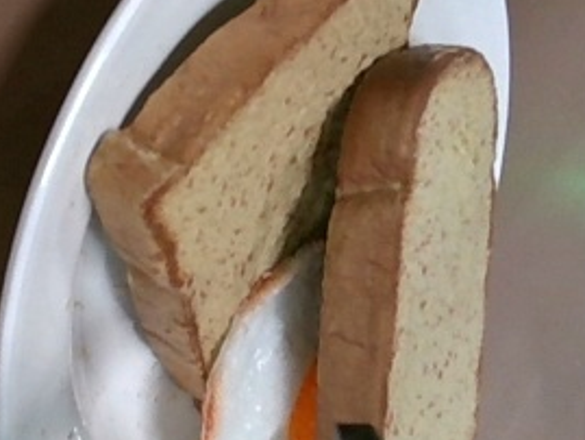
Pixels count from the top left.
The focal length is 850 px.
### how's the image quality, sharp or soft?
Somewhat soft and low-res

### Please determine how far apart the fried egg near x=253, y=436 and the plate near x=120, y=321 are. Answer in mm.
53 mm.

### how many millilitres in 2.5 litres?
2.5 litres is 2500 millilitres.

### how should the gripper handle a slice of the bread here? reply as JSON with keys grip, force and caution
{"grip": "pinch across the slice's thickness, on its two flat faces", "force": "light", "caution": "soft and easily squashed or torn, so close slowly and lift gently"}

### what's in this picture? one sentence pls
Thick pieces of brown-crusted bread sit on a white dish, with what looks like a fried egg tucked between them.

